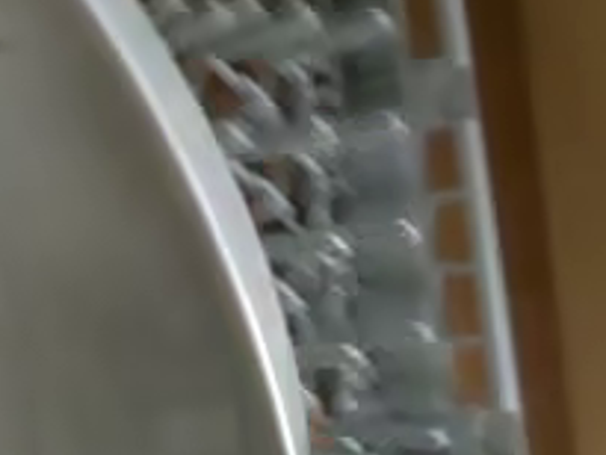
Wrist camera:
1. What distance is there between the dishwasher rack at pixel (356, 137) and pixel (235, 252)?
17.8 in
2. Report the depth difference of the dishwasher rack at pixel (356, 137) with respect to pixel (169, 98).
17.7 in
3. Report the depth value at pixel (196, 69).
19.4 in
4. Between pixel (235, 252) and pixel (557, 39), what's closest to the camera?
pixel (235, 252)
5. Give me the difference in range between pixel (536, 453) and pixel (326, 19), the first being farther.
7.5 in
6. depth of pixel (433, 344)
21.2 in
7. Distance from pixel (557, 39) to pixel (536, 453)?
12.4 in
